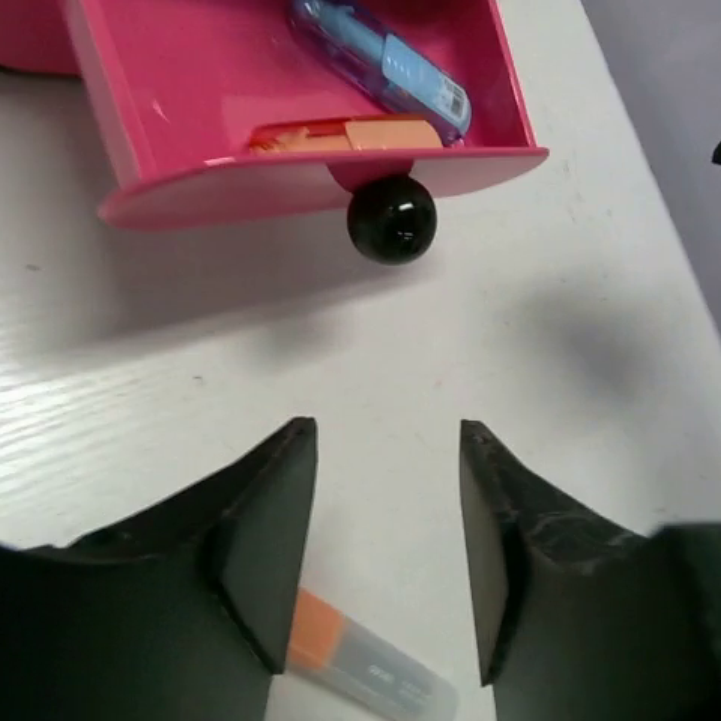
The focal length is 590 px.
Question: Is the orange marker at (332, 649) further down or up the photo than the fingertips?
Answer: down

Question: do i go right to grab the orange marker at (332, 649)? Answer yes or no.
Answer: no

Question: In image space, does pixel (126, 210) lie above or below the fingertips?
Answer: above

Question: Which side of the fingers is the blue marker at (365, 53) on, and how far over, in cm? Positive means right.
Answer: -1.1

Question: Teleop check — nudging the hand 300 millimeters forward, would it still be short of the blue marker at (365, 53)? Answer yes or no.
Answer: no

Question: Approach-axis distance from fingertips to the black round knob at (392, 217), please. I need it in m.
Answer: 0.075

